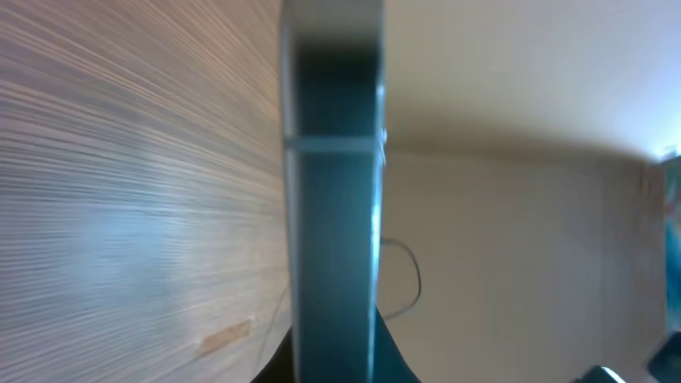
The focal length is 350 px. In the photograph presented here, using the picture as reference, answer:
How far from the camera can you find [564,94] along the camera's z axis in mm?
608

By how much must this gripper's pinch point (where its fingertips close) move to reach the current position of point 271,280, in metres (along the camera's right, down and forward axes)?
(-0.074, 0.061, 0.276)

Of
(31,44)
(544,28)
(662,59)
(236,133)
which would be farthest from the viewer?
(662,59)

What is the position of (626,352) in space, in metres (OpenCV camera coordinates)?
(0.728, 0.409, 0.872)

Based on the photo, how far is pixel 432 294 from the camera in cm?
97.0

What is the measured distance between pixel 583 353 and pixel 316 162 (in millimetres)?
1131

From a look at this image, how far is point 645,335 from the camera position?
87.3cm

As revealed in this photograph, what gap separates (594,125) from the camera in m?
0.73

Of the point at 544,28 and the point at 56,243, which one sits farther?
the point at 544,28

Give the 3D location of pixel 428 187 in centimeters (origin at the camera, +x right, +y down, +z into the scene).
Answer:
(25.7, -1.5, 102.3)

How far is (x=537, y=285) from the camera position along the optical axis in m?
0.93

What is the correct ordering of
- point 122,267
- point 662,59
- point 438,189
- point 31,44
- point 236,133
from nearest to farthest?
point 31,44, point 122,267, point 236,133, point 662,59, point 438,189

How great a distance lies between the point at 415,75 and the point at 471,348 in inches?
29.35

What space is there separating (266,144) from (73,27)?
19.0 cm

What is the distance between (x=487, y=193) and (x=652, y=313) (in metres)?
0.50

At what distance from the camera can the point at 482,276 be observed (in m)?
0.95

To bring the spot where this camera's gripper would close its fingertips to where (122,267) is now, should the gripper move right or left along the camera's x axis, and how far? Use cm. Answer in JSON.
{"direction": "left", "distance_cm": 11.6}

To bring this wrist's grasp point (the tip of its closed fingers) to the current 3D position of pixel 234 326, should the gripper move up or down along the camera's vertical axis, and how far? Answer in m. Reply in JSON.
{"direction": "down", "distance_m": 0.084}

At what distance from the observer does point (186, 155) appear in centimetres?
22.3

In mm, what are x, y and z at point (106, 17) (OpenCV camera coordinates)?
(-111, -83, 161)

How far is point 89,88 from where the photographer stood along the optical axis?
156 millimetres

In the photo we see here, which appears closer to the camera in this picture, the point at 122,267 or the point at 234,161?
the point at 122,267

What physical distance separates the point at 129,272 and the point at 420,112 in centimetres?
68.6

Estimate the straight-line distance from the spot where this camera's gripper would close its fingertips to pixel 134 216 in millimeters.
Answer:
146

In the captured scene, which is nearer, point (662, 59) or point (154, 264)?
point (154, 264)

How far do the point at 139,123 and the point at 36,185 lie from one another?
0.196ft

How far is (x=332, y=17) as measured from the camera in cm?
4.6
